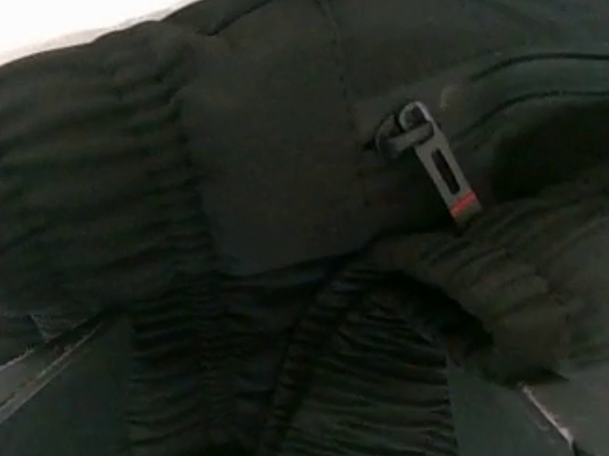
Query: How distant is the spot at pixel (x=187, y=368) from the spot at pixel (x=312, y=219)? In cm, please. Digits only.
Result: 3.9
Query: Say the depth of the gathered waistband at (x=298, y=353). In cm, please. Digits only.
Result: 14.6
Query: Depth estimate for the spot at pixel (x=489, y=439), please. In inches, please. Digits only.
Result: 4.3
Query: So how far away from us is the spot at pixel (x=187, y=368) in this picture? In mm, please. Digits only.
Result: 145
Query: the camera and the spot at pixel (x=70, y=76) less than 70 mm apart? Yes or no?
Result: no
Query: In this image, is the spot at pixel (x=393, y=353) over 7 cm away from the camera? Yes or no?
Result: yes
